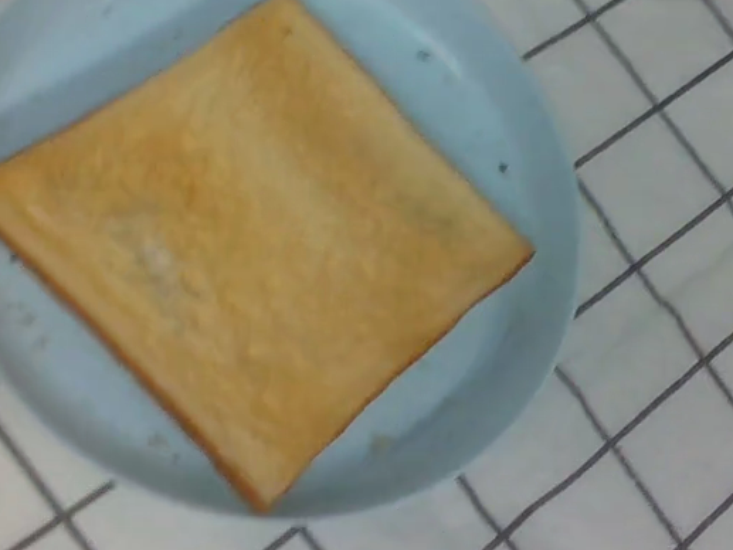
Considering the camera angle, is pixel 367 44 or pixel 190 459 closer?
pixel 190 459

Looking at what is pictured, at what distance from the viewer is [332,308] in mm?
358

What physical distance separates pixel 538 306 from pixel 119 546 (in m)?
0.140

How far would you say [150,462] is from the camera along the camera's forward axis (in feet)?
1.146

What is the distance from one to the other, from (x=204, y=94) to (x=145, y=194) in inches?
1.41

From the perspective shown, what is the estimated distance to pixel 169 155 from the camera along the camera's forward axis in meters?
0.357

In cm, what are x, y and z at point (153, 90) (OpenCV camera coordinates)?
(-5.9, -5.2, 36.1)

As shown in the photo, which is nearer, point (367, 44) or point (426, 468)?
point (426, 468)

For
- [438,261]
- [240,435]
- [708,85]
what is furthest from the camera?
[708,85]

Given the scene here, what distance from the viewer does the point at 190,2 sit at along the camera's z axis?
390mm

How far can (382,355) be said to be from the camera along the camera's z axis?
0.357 metres

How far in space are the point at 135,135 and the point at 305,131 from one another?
0.161 feet

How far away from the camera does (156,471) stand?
347 millimetres

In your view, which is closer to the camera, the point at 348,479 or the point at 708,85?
the point at 348,479

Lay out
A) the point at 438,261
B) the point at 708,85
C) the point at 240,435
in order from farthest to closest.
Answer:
1. the point at 708,85
2. the point at 438,261
3. the point at 240,435

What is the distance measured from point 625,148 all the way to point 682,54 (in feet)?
0.155

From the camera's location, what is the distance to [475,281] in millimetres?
375

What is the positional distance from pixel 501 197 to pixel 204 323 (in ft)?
0.368

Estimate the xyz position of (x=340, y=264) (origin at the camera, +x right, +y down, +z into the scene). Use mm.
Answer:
(-7, -3, 363)

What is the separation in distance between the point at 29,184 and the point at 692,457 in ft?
0.722

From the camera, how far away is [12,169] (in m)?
0.341

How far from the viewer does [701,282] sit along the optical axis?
427 mm

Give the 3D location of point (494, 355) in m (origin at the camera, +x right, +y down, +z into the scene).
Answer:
(0.039, 0.025, 0.391)
